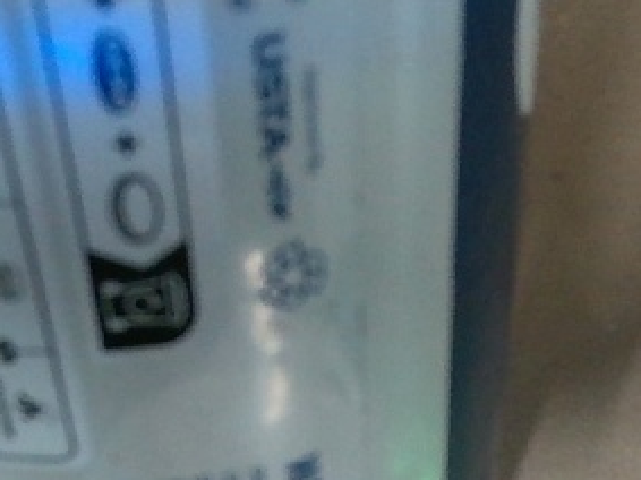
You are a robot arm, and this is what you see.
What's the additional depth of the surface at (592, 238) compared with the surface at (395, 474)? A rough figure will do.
2 in.
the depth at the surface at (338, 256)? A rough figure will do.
3 in.
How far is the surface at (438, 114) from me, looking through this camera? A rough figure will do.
3 in.
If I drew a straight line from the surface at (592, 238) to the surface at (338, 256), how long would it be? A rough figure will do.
3 in.
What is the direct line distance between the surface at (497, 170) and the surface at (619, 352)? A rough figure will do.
3 in.
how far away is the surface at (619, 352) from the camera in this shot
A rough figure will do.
6 in.
